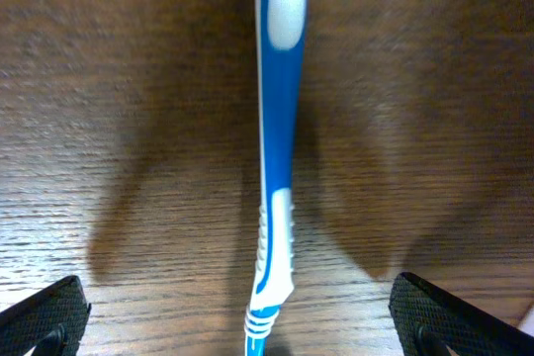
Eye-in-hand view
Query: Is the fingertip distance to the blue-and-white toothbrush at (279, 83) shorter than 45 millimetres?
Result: no
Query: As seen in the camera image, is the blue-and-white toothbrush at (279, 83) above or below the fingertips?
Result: above
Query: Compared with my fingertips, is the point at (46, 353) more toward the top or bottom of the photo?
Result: bottom
